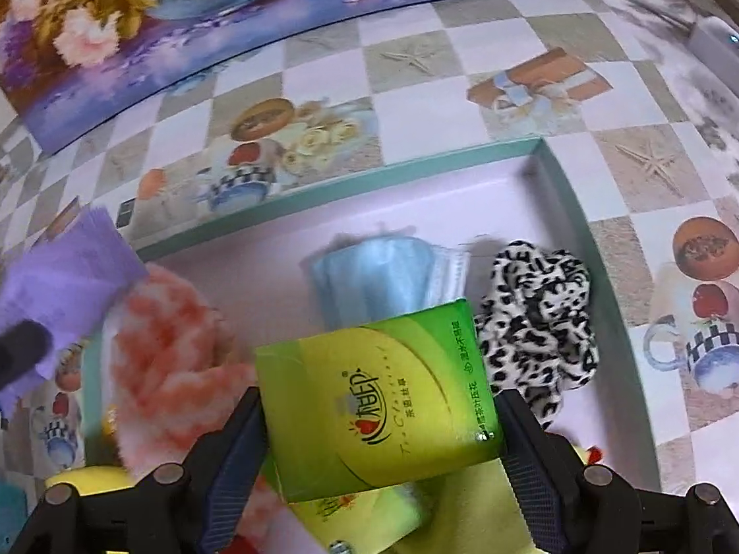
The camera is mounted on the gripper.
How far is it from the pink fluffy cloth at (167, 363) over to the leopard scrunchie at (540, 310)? My estimate is 161 millimeters.
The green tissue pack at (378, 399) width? About 60 millimeters, judging by the image.
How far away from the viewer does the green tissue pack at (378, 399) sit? About 104 millimeters from the camera.
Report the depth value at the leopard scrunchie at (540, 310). That's 166 millimeters.
